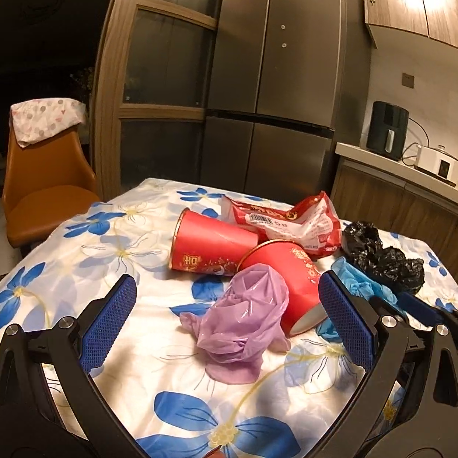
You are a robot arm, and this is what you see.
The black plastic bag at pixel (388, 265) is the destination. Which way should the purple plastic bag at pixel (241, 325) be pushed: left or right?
right
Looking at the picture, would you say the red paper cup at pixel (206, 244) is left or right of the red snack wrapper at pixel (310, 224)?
left
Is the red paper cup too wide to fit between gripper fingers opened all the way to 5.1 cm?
yes
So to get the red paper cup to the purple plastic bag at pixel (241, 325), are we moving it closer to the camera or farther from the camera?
closer
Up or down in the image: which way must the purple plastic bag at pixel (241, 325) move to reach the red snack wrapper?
up
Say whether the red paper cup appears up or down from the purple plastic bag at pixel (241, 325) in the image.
up
